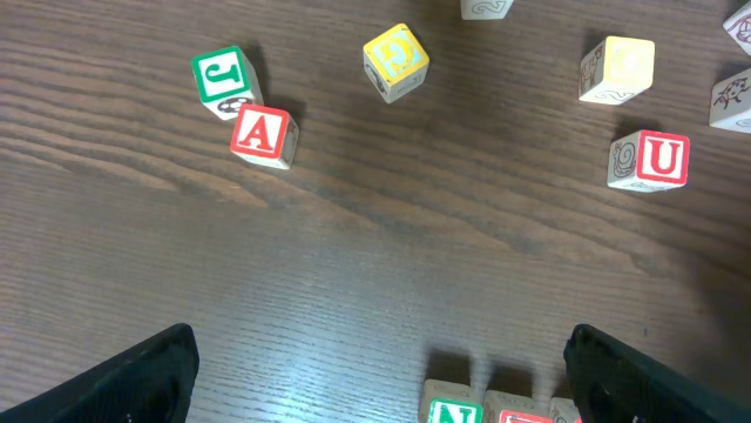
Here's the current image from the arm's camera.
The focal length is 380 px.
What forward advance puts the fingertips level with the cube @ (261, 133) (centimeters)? 14.9 centimetres
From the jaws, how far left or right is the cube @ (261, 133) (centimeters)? 6.8 centimetres left
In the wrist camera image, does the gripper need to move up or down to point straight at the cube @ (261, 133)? up
